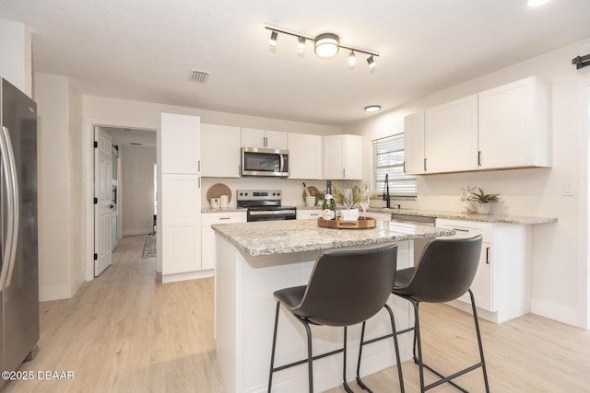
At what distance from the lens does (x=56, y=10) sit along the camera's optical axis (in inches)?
76.7

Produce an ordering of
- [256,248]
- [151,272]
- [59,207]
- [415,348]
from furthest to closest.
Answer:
[151,272]
[59,207]
[415,348]
[256,248]

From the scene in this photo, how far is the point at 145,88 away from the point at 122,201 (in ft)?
16.5

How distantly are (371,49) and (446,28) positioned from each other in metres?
0.59

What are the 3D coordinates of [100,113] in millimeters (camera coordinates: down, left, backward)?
(-1088, 2556, -3684)

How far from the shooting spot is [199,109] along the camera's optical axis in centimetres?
425

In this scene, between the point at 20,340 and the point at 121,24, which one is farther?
the point at 121,24

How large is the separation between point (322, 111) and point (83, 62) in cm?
300

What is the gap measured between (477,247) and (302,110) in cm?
342

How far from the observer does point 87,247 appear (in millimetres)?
3629

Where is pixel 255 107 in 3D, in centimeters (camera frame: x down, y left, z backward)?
(-132, 58, -416)

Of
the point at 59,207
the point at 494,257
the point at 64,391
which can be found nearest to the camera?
the point at 64,391

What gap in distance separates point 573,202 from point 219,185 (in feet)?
13.4

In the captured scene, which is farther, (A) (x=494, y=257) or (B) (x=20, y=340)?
(A) (x=494, y=257)

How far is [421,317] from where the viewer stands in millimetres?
2539

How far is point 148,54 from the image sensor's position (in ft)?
8.40

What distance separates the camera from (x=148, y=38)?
7.50ft

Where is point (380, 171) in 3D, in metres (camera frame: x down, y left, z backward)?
(-0.41, -1.40, -4.61)

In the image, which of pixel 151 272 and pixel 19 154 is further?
pixel 151 272

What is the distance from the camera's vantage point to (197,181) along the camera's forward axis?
3.74 m

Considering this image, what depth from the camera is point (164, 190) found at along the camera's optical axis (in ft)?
11.7

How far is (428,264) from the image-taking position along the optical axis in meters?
1.37

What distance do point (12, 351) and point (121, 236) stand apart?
6.01m
